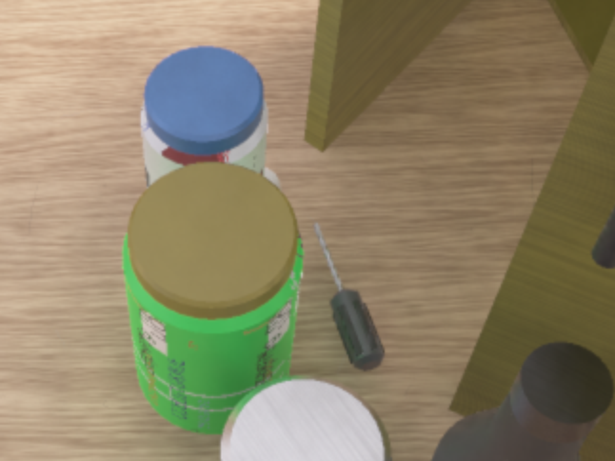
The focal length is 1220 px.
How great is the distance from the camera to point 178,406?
62.3cm

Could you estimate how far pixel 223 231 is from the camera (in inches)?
21.57

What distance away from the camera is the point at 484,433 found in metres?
0.474

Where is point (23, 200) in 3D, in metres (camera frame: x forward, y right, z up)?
(0.720, -0.170, 0.018)

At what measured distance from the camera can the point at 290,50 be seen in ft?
2.594

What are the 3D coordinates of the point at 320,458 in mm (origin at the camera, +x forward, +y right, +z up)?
(533, 5, -98)

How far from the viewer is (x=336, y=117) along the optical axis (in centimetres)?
73.0

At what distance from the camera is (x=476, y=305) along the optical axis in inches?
27.69

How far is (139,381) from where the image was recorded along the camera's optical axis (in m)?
0.651

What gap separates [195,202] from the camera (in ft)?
1.820

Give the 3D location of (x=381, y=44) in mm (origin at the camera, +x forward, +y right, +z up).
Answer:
(722, 41, 106)

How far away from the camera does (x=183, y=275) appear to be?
1.755 ft
